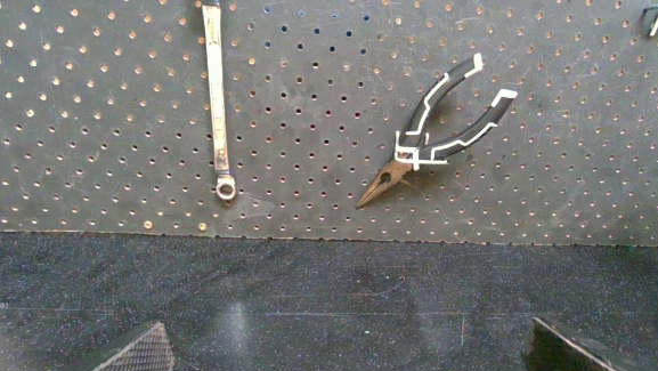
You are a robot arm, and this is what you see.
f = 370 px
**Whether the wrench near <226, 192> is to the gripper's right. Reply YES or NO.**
NO.

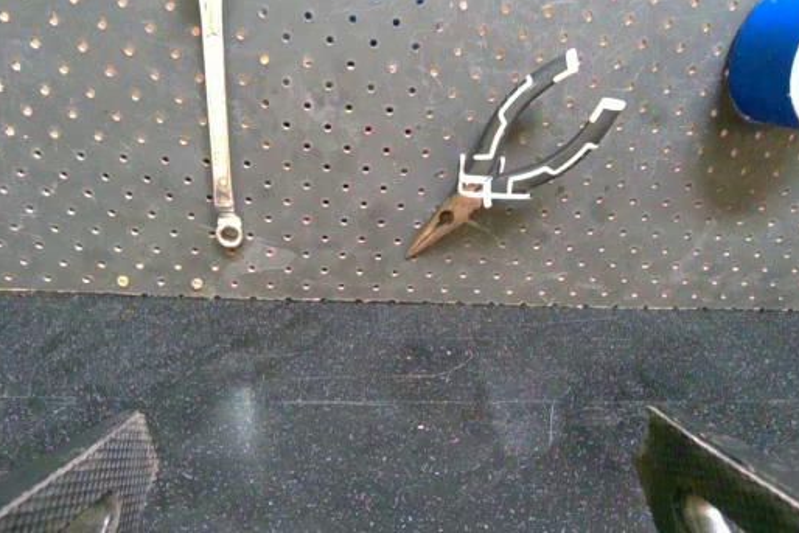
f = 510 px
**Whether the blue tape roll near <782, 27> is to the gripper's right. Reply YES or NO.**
YES.

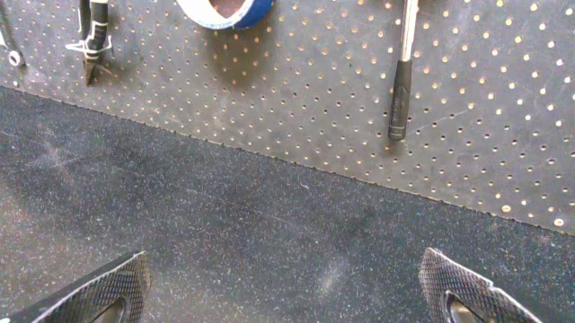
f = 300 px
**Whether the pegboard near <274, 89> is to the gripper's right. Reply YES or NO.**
NO.

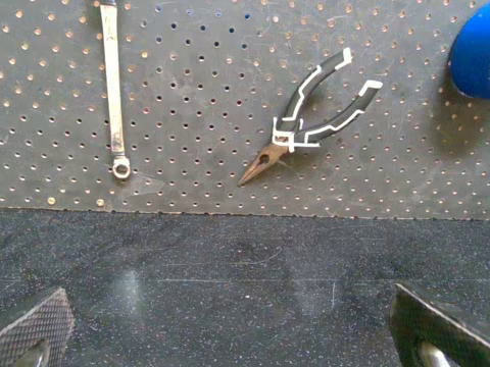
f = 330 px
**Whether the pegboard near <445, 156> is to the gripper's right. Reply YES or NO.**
YES.

